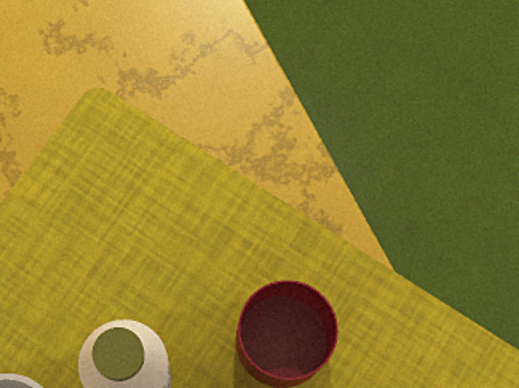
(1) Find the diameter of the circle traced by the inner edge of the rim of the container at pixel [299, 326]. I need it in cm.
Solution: 6.6
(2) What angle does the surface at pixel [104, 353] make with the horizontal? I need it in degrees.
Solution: 0
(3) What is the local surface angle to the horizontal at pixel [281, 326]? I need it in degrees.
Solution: 0
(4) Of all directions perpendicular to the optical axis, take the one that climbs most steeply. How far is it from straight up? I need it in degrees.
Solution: 73
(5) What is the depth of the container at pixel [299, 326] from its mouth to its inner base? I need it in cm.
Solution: 4.9
